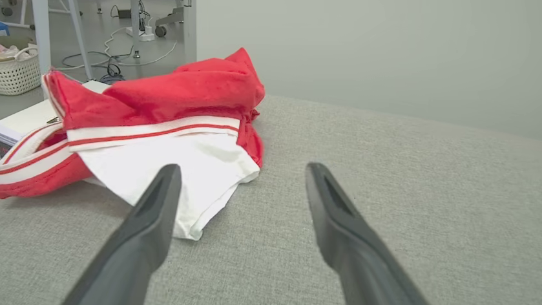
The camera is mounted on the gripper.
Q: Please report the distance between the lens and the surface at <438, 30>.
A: The surface at <438, 30> has a depth from the camera of 62.0cm.
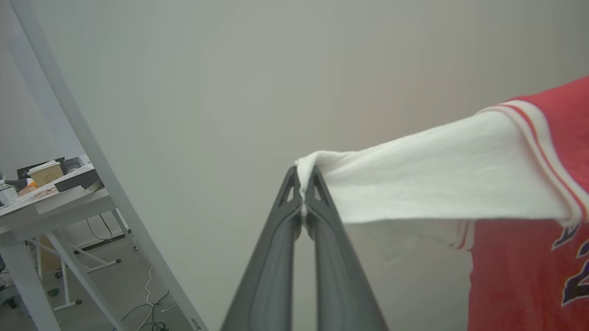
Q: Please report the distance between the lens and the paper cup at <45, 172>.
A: The paper cup at <45, 172> has a depth from the camera of 62.5cm.
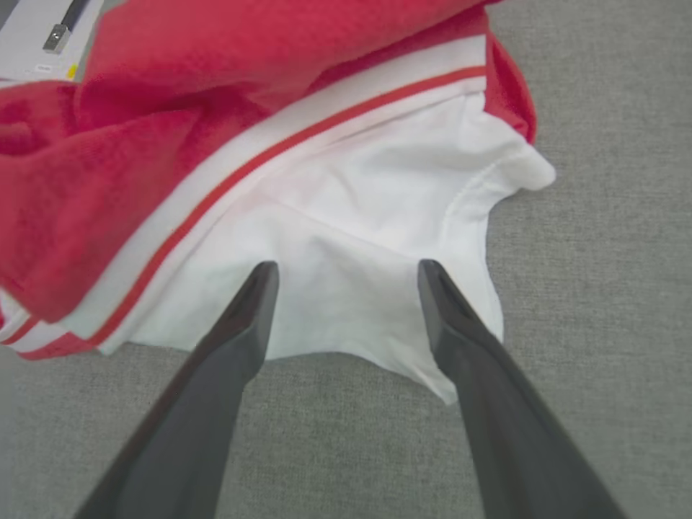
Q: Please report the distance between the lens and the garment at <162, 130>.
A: The garment at <162, 130> has a depth from the camera of 8.8cm.
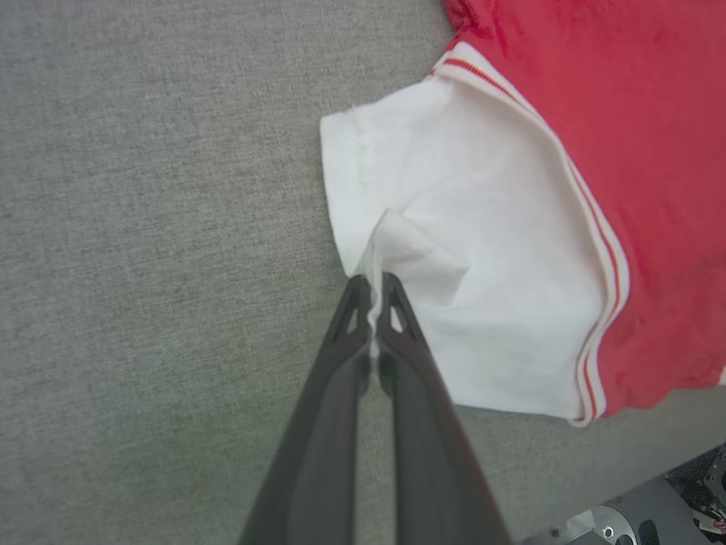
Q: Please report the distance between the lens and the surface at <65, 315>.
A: The surface at <65, 315> has a depth from the camera of 11.6cm.
